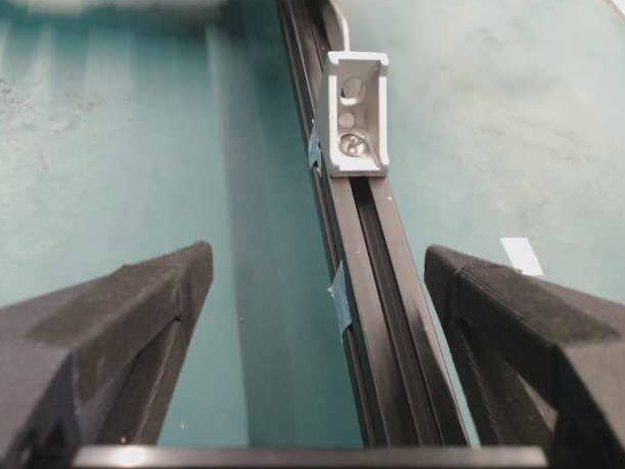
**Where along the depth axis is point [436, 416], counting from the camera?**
14.8 centimeters.

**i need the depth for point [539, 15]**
36.2 centimeters.

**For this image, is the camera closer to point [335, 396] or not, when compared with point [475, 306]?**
No.

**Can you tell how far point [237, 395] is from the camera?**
18.5 centimeters.

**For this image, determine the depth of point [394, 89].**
29.6 centimeters.

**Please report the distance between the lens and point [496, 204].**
25.4 centimeters.

